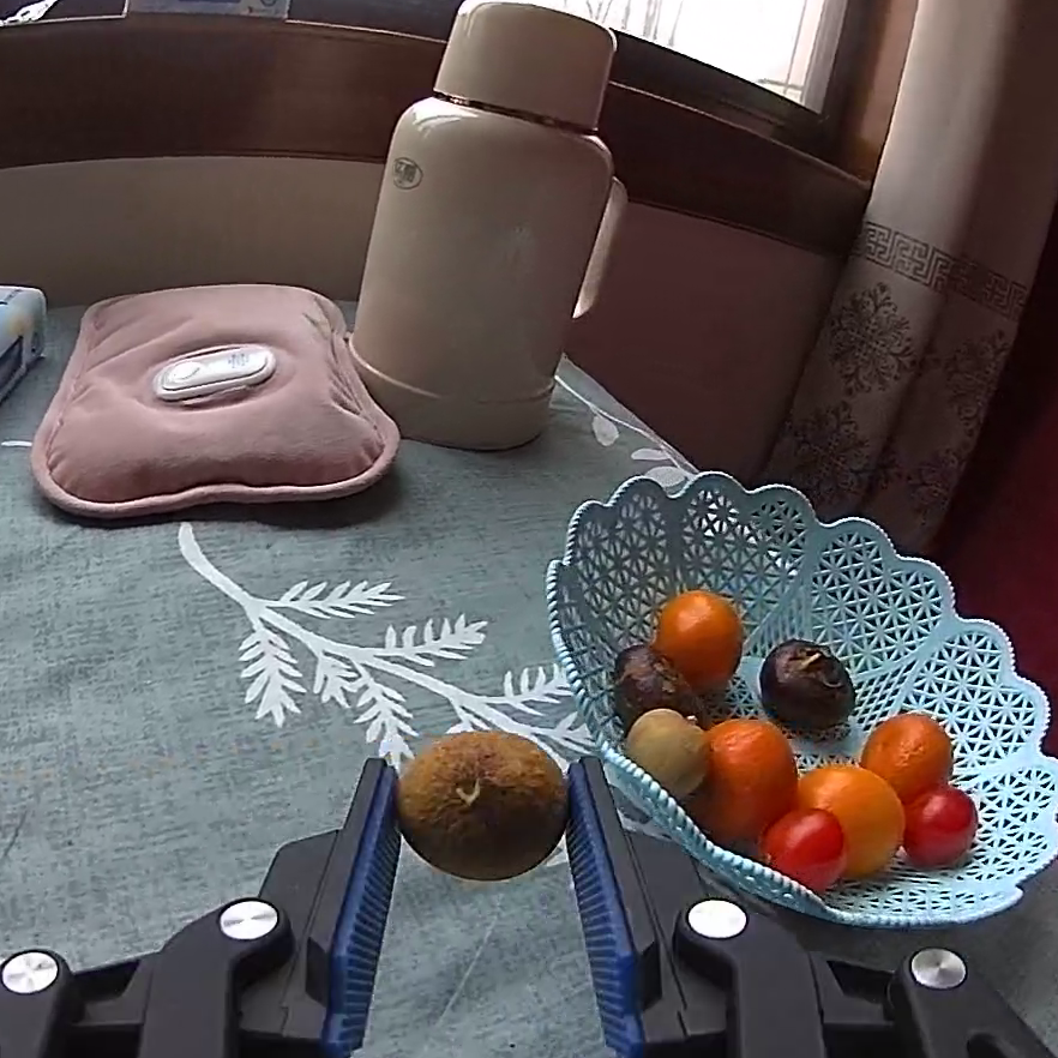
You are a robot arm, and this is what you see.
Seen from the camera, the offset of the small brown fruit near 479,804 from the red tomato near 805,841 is 94 millimetres left, 41 millimetres up and 85 millimetres back.
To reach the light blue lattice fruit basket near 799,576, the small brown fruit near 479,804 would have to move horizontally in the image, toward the right.
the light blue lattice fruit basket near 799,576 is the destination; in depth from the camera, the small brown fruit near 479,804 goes farther
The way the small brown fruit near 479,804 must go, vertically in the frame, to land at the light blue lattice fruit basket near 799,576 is up.
